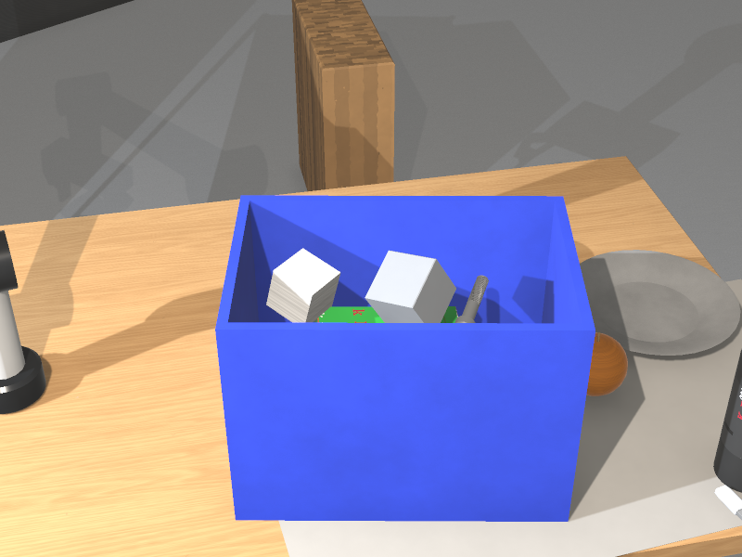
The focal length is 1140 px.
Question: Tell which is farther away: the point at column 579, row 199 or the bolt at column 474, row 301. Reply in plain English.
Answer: The point at column 579, row 199 is further.

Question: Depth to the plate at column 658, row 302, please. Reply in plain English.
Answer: Roughly 50.6 in.

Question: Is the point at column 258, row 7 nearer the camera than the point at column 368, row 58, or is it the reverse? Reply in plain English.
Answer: The point at column 368, row 58 is closer to the camera.

